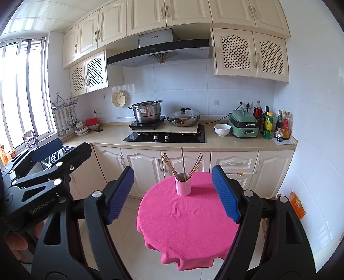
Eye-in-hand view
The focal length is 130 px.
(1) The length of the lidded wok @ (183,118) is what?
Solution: Approximately 31.5 centimeters.
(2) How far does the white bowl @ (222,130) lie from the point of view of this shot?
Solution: Approximately 108.3 centimeters.
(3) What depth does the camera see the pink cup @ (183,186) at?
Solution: Approximately 63.5 centimeters.
